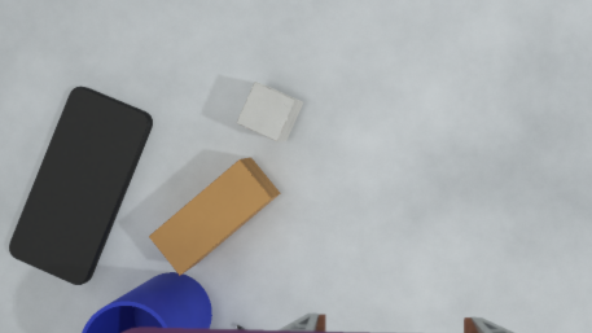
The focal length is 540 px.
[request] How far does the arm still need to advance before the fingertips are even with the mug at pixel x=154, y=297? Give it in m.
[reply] 0.259 m.
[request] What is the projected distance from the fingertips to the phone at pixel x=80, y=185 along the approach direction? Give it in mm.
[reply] 322 mm.
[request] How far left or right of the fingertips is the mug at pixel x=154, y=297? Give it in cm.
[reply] Left 16.4 cm.
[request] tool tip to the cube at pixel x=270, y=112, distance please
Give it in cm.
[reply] 30.2 cm.
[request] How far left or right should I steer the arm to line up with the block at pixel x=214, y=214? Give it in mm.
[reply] Left 126 mm.
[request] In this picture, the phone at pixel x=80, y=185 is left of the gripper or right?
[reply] Left.
